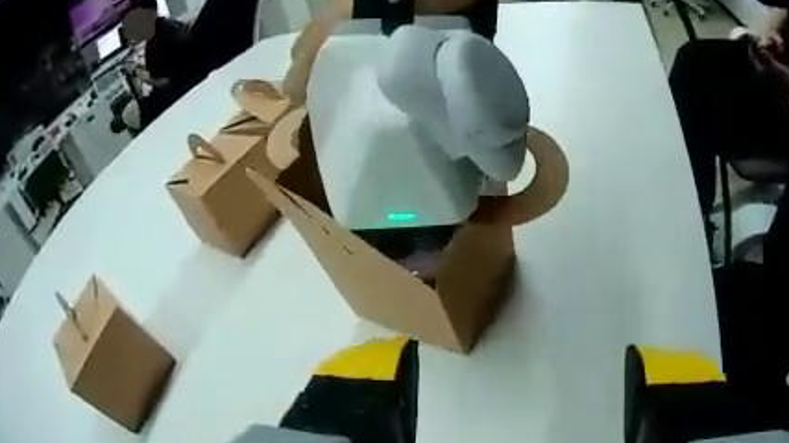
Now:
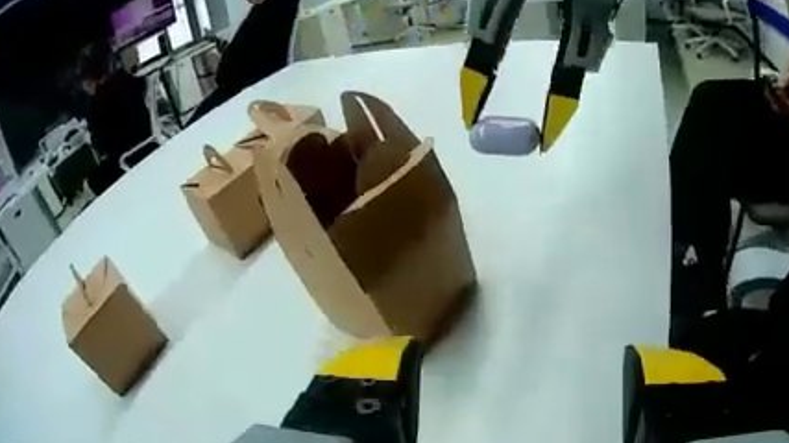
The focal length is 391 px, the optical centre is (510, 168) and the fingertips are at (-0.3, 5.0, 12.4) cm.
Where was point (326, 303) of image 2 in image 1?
[361, 299]
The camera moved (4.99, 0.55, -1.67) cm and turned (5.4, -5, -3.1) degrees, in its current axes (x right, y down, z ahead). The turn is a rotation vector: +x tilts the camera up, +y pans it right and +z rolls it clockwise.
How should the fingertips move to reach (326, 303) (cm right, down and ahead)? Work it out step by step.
Match in image 1: (361, 299)
Lens distortion: too large to triangulate
Depth by eye ≈ 24.5 cm
Right of the camera ≈ -13.2 cm
Down from the camera ≈ 9.6 cm
From the fingertips = (right, down, depth) - fingertips = (-13.2, 9.6, 24.5) - (-0.3, 5.0, 12.4) = (-12.9, 4.6, 12.1) cm
Between the fingers? no
